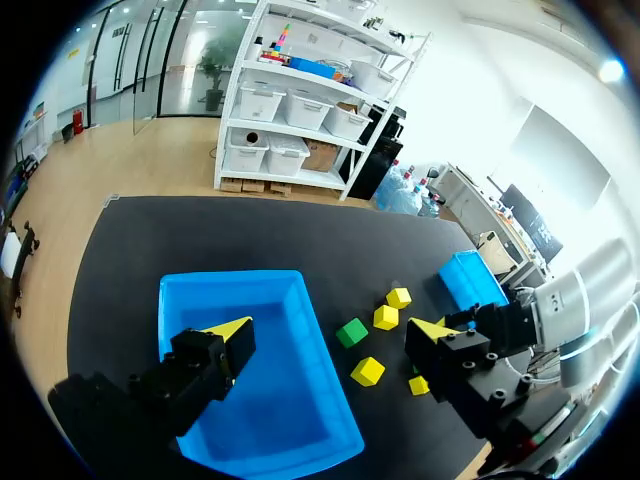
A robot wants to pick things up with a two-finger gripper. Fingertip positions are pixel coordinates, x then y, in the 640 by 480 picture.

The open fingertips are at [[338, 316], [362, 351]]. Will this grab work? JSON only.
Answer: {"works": true}

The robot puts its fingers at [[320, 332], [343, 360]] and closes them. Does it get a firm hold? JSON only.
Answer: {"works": false, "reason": "misses"}

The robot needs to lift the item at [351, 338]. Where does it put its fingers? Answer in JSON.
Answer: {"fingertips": [[336, 321], [362, 348]]}

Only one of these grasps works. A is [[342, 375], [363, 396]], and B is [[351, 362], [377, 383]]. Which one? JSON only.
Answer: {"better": "B", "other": "slips"}

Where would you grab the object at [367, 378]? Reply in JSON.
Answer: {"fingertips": [[353, 391], [375, 357]]}

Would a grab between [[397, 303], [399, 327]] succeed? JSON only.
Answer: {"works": false, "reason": "misses"}

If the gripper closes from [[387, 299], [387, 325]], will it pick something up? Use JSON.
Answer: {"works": false, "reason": "finger_hits_object"}

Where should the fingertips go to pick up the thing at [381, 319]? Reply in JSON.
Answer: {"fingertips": [[366, 314], [397, 326]]}

